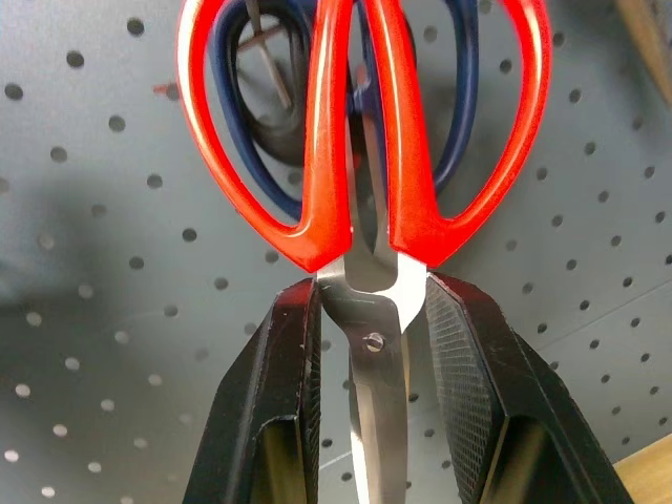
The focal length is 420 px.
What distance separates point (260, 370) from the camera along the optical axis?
7.1cm

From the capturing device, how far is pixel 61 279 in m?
0.168

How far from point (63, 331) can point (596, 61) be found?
9.81 inches

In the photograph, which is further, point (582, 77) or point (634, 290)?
point (634, 290)

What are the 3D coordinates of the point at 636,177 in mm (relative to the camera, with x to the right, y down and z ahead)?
(142, -36, 190)

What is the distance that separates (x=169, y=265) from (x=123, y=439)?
0.094 m

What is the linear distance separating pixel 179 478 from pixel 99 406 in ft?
0.185

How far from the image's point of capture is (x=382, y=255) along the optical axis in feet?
0.322

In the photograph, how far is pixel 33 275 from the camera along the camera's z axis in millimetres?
165

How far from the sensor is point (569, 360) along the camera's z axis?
8.74 inches

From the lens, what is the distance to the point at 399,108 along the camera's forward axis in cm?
8.4

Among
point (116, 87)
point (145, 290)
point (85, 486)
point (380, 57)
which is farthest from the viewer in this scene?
point (85, 486)

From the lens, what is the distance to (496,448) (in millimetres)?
64

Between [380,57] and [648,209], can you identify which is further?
[648,209]

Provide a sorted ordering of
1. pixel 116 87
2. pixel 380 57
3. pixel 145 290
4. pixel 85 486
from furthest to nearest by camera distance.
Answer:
1. pixel 85 486
2. pixel 145 290
3. pixel 116 87
4. pixel 380 57

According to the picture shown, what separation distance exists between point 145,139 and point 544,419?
0.154 metres

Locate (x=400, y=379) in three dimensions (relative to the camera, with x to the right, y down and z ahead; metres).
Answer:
(0.017, 0.032, 0.105)

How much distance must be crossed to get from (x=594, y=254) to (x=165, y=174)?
0.201m

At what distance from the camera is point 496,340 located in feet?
0.235

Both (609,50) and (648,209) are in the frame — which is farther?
(648,209)

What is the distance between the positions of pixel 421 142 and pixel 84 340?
0.547ft

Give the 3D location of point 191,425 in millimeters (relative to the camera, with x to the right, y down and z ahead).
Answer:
(-68, 83, 200)

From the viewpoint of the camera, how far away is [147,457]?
0.204 meters
